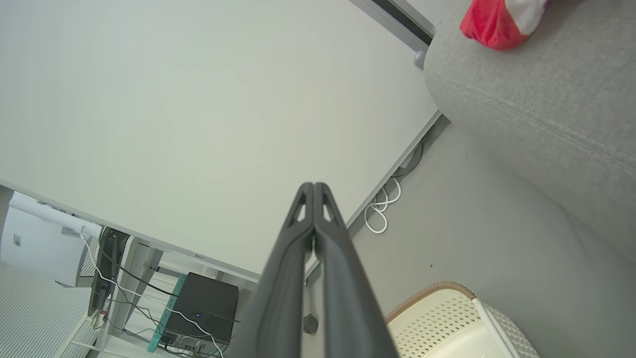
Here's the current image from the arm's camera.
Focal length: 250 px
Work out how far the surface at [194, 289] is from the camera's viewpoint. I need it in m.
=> 2.005
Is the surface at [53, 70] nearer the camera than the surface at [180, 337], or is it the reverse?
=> surface at [53, 70]
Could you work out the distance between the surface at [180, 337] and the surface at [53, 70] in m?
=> 1.738
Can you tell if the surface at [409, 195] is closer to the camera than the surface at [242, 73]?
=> no
